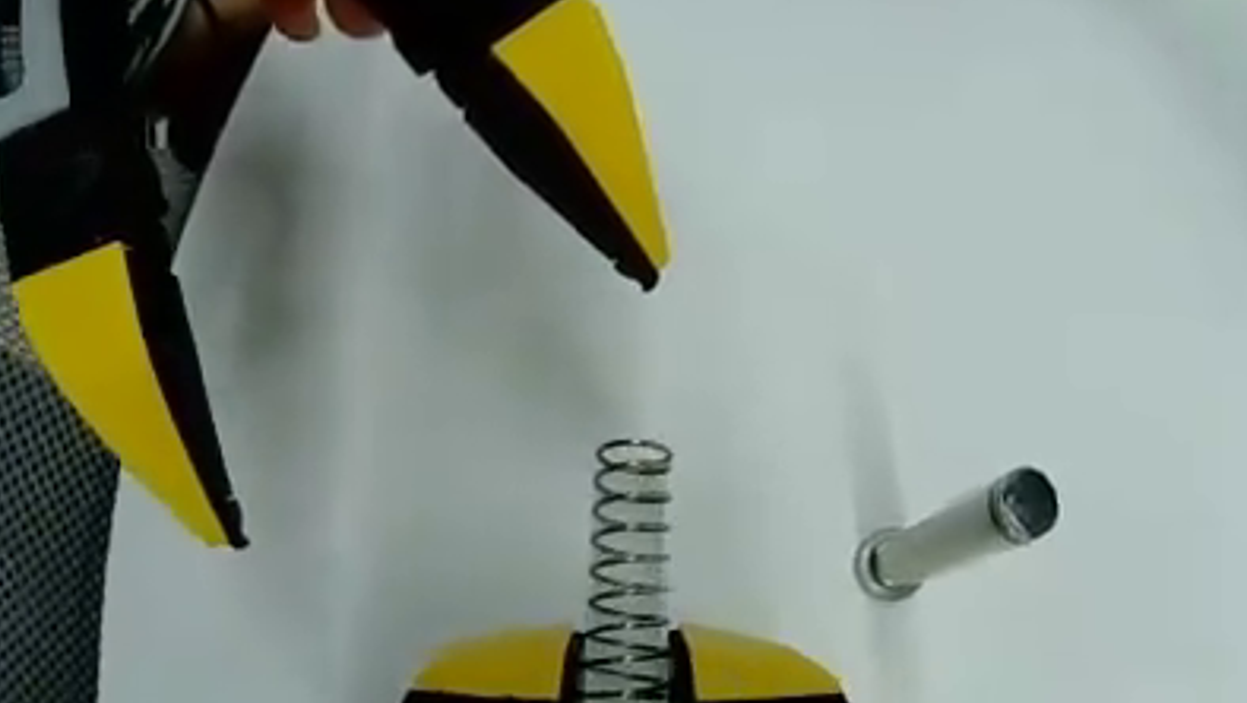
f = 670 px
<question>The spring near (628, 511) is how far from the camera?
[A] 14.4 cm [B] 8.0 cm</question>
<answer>[A] 14.4 cm</answer>
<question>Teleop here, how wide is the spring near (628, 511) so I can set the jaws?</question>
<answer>1.6 cm.</answer>
